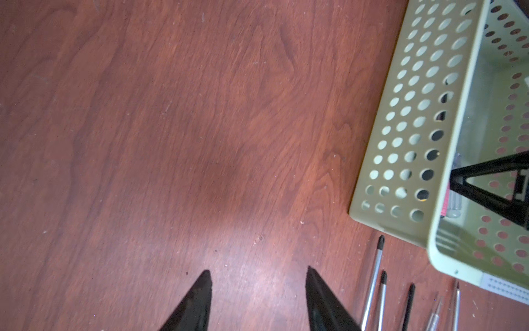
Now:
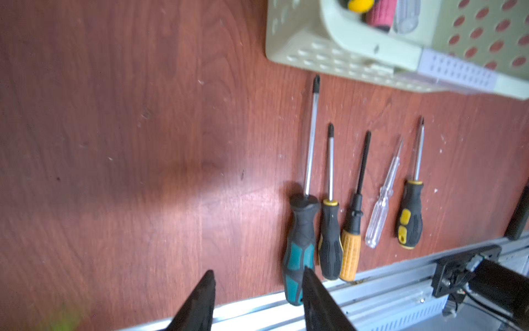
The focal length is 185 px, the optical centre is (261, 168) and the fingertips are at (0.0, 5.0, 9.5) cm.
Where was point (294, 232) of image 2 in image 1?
out of view
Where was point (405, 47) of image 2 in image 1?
[472, 270]
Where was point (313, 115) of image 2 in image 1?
[375, 264]
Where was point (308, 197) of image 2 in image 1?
out of view
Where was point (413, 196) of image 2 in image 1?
out of view
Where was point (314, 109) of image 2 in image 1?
[378, 261]
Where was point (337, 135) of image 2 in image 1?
[388, 282]
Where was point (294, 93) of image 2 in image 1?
[361, 242]
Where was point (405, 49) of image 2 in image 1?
[473, 272]
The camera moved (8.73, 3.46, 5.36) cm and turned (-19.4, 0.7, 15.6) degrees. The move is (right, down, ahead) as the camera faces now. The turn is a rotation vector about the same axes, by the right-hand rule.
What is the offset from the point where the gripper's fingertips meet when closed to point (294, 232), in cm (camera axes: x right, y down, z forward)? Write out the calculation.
In image 1: out of view, so can't triangulate
Estimated depth ≈ 17.7 cm
Right of the camera ≈ 3.2 cm
Down from the camera ≈ 5.8 cm
From the fingertips = (right, down, depth) - fingertips = (3.2, 5.8, 17.7) - (0.0, 5.0, 9.5) = (3.2, 0.8, 8.2) cm
Would closing now pinch that exact spot? no
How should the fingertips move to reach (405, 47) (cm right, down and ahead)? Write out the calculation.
In image 1: (472, 270)
Lens distortion: small, but non-square pixels can throw off triangulation
Estimated depth ≈ 9.0 cm
Right of the camera ≈ 7.0 cm
Down from the camera ≈ -5.5 cm
From the fingertips = (right, down, depth) - fingertips = (7.0, -5.5, 9.0) - (0.0, 5.0, 9.5) = (7.0, -10.5, -0.5) cm
Would closing now pinch that exact spot? no
